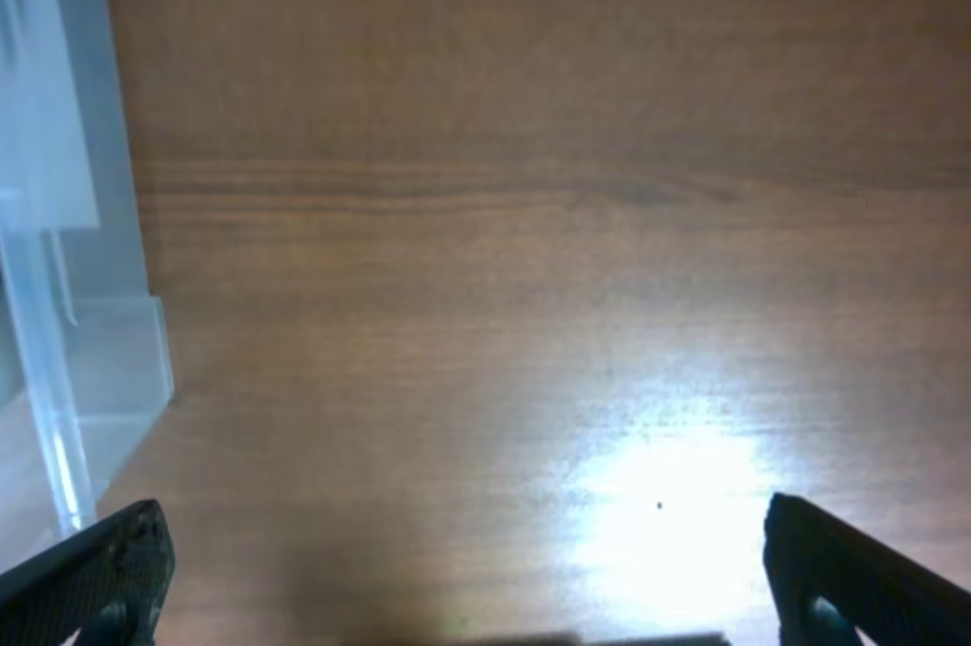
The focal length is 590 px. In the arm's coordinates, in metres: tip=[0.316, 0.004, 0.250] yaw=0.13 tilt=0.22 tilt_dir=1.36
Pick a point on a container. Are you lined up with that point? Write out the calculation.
Container: at (8, 221)
Spot straight below the gripper: (423, 279)
Offset right in the picture: about -0.145 m
Offset up in the picture: about 0.042 m
Picture right, in the arm's axes = (cos(yaw), sin(yaw)) = (cos(0.13), sin(0.13)) = (0.992, 0.130)
Picture up, in the arm's axes = (-sin(yaw), cos(yaw)) = (-0.130, 0.992)
Move = offset right * picture right + offset up * picture up = -0.145 * (0.992, 0.130) + 0.042 * (-0.130, 0.992) = (-0.149, 0.023) m
Target = tip + move = (0.316, 0.004) + (-0.149, 0.023) = (0.167, 0.027) m
Distance to move = sqrt((-0.149)^2 + 0.023^2) = 0.151 m
Lined up (within 0.02 m)? 0.151 >= 0.02, so no
